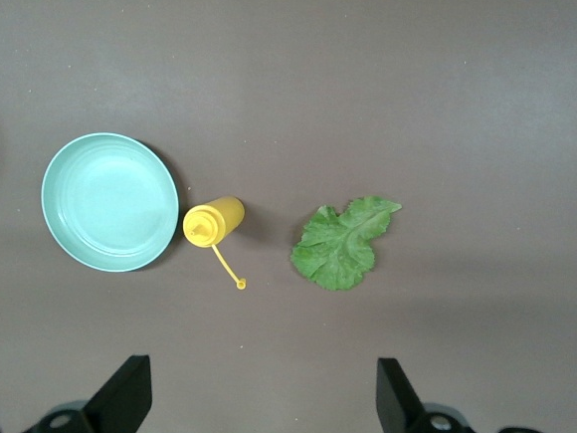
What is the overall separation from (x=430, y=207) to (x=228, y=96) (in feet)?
1.07

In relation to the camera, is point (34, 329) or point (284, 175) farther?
point (34, 329)

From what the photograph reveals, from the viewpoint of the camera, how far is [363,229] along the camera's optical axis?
543mm

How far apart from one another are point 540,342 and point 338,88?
484mm

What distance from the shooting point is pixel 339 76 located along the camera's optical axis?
527 millimetres

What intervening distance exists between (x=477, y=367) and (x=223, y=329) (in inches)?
15.60

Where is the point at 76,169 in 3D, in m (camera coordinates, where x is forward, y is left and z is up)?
(0.556, 0.306, 0.067)

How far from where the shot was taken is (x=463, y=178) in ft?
1.77

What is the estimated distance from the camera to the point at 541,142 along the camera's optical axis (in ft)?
1.73

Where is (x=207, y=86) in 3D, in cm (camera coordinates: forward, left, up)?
(53.9, 11.3, 18.1)

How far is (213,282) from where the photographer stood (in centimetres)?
58.3

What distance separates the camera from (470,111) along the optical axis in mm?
525

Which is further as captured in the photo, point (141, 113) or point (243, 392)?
point (243, 392)

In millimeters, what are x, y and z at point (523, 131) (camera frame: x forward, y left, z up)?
(525, -324, 116)

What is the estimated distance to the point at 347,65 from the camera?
1.721 ft

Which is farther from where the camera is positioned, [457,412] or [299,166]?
[457,412]

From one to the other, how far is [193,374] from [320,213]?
0.33 metres

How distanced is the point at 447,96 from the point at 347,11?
17.5 centimetres

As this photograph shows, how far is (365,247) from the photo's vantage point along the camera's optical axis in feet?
1.77

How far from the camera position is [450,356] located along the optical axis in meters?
0.58

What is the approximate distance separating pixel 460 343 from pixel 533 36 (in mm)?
442
